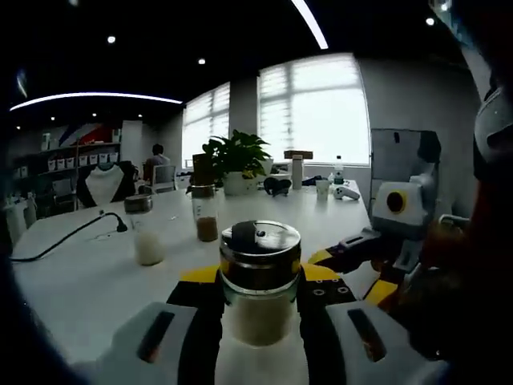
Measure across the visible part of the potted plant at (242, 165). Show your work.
Actual span ~ 31.2 cm
Edges: (231, 138), (253, 189)
Apparent span = sqrt((253 - 231)**2 + (189 - 138)**2) = 56 px
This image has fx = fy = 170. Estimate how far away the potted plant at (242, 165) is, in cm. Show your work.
Depth = focal length * actual span / apparent span = 170 * 31.2 / 56 = 94.7 cm
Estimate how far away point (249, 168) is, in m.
0.958
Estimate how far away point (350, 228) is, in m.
0.386
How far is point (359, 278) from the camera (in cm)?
19.6
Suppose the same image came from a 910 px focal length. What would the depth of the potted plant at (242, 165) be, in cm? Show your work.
Depth = focal length * actual span / apparent span = 910 * 31.2 / 56 = 507.0 cm
